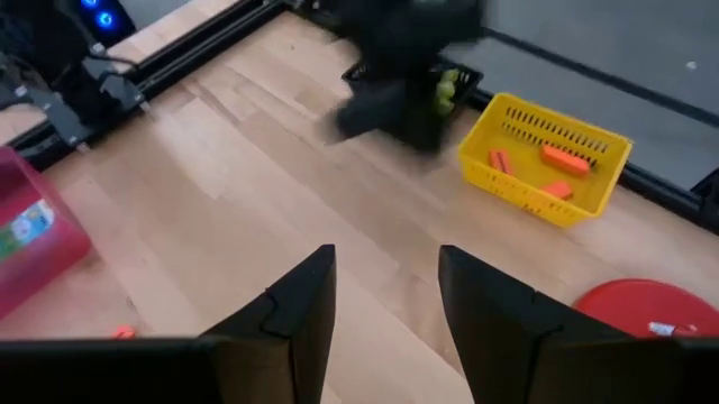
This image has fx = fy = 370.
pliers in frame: false
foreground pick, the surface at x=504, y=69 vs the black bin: the black bin
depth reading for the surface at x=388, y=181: 45.9 cm
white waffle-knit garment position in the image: not in frame
